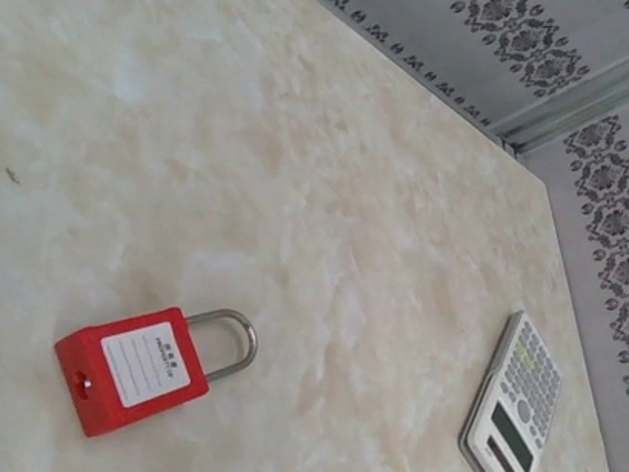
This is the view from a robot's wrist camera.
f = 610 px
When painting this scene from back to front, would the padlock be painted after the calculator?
yes
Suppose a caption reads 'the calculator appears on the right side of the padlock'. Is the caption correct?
yes
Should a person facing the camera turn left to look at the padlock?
no
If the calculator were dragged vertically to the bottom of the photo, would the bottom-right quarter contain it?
yes
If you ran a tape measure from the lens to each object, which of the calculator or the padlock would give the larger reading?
the calculator
